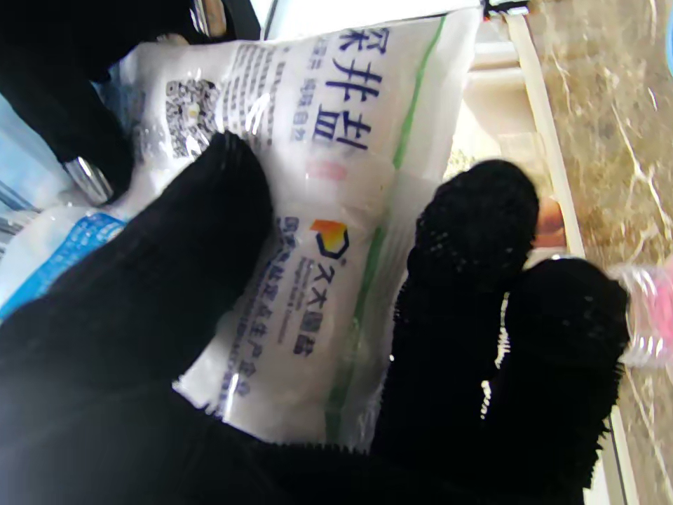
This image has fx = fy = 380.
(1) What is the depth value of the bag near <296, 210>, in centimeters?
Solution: 9 centimeters from the camera.
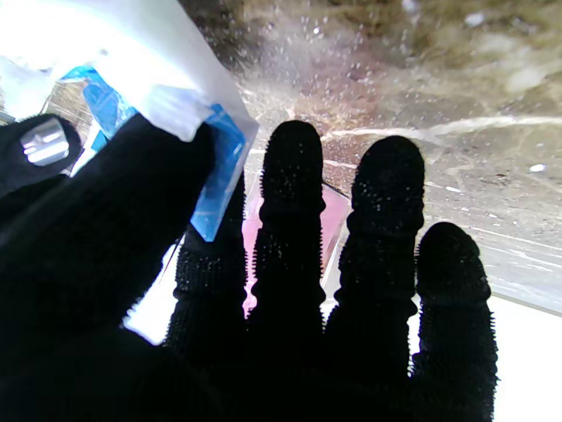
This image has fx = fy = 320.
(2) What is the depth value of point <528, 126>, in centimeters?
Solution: 9 centimeters from the camera.
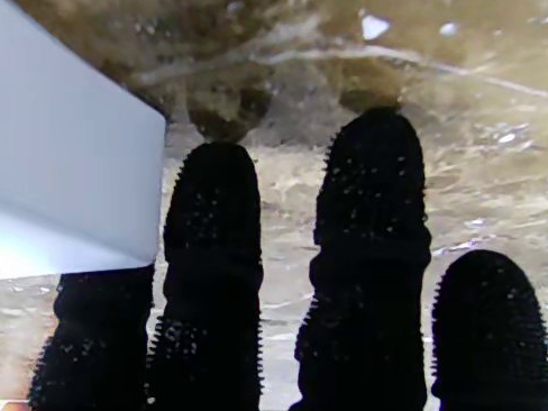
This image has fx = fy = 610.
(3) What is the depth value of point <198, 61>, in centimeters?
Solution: 11 centimeters from the camera.
